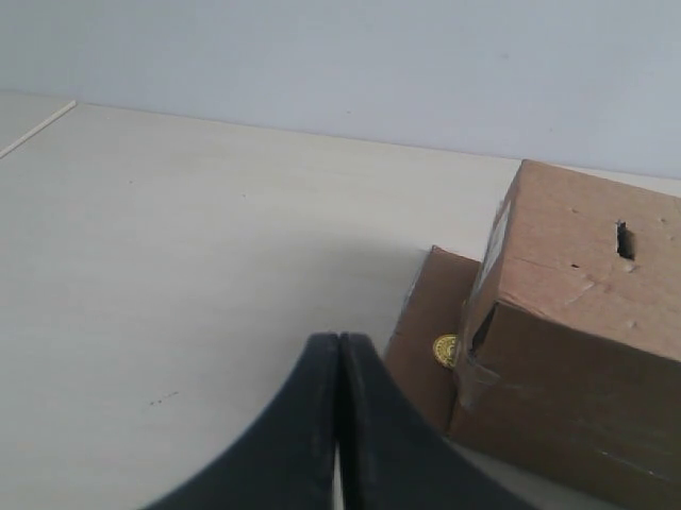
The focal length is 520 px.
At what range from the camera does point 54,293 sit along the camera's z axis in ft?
1.295

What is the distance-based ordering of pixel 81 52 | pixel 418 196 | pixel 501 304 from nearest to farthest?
pixel 501 304, pixel 418 196, pixel 81 52

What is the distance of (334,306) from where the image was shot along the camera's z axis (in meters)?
0.413

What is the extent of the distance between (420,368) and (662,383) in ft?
0.493

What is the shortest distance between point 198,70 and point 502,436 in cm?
54.5

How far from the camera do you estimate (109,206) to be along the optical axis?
49.9 cm

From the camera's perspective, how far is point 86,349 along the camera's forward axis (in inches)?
13.97

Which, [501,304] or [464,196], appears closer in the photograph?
[501,304]

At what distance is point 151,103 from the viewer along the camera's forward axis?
688mm

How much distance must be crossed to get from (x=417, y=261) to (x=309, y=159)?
8.52 inches

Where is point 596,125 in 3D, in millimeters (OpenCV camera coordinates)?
(320, -131, 655)

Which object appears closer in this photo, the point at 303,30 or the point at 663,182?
the point at 303,30

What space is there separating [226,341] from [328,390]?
0.296 metres

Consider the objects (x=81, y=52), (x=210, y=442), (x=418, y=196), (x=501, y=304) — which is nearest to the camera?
(x=501, y=304)

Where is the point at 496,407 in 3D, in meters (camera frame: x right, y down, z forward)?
(0.088, 0.099, 0.296)

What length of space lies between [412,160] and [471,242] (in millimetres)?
176

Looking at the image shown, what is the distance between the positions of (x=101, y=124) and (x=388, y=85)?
1.164ft

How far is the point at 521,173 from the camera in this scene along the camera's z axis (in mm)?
394

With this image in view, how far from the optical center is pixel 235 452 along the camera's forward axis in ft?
0.233

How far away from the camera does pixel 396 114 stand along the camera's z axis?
2.189 feet

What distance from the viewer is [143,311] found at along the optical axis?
388mm

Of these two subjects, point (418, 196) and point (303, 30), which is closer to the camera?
point (418, 196)

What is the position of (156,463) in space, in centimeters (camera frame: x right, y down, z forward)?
(-10.1, 12.9, 29.3)
